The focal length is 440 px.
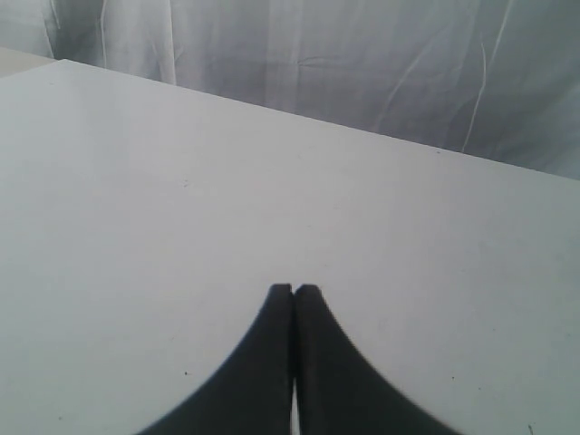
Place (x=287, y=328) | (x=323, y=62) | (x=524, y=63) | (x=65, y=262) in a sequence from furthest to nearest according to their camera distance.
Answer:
(x=323, y=62) > (x=524, y=63) > (x=65, y=262) > (x=287, y=328)

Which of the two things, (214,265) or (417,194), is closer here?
(214,265)

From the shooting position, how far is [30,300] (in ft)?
1.111

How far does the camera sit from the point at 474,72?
0.729 metres

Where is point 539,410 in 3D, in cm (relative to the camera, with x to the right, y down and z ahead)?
(17.2, 14.6, 30.8)

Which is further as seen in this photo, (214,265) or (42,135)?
(42,135)

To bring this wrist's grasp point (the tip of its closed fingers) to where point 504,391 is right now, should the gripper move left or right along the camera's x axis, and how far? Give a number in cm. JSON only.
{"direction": "right", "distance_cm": 15.0}

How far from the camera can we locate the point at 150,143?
582 millimetres

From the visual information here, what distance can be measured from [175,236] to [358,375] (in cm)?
36.8

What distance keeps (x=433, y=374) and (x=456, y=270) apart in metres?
0.132

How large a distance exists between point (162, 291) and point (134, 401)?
9.5 cm

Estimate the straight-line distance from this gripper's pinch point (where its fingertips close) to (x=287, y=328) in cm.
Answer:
2.9

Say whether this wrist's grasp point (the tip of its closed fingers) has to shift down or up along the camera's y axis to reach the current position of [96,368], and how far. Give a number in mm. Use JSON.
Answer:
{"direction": "down", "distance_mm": 81}

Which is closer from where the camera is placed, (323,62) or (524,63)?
(524,63)

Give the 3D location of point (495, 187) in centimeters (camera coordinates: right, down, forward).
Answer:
(26.7, -1.3, 58.1)

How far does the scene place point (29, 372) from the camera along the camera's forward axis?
289mm

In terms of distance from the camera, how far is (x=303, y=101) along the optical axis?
847mm

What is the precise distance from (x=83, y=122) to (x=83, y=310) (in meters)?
0.352

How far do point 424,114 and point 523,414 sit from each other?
56.6 centimetres

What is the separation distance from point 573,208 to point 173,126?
0.532 m

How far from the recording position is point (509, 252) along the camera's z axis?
462 mm

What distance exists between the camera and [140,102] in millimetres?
696

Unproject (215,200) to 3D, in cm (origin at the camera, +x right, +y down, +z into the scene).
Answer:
(-8.0, 0.4, 48.3)

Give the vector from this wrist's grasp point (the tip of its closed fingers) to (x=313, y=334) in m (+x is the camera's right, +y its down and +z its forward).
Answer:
(0.003, -0.005, -0.031)

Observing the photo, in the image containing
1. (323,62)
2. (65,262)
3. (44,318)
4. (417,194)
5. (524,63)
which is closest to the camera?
(44,318)

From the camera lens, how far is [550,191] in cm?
58.8

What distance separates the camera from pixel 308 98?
840 millimetres
